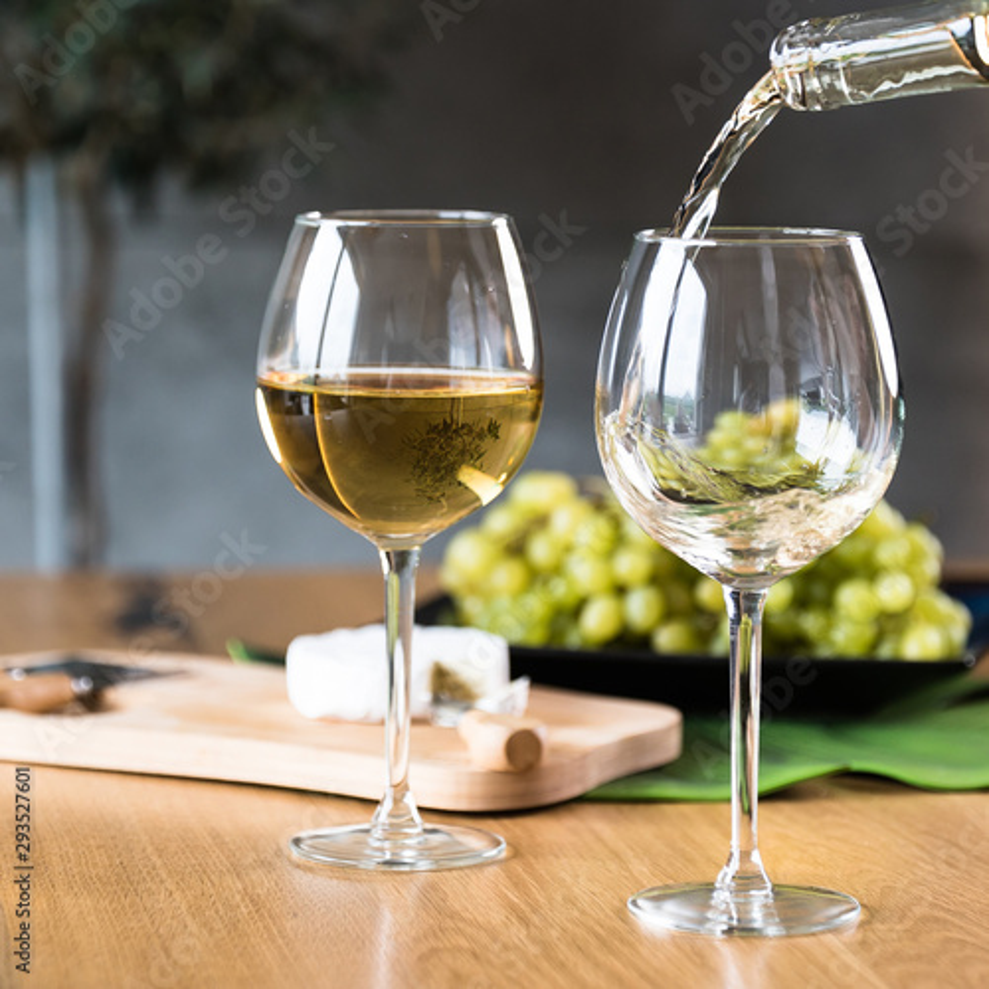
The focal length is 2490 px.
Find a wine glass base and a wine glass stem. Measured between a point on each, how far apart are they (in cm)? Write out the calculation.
Wine glass base: at (744, 910), depth ≈ 75.7 cm
Wine glass stem: at (744, 746), depth ≈ 75.8 cm
Offset across the image ≈ 5.0 cm
Depth offset = 75.8 - 75.7 = 0.1 cm
Total distance = sqrt(offset across the image^2 + depth offset^2) = sqrt(5.0^2 + 0.1^2) = 5.0 cm
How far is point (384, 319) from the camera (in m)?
0.82
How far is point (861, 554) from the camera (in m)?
1.10
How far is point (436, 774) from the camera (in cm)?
89.0
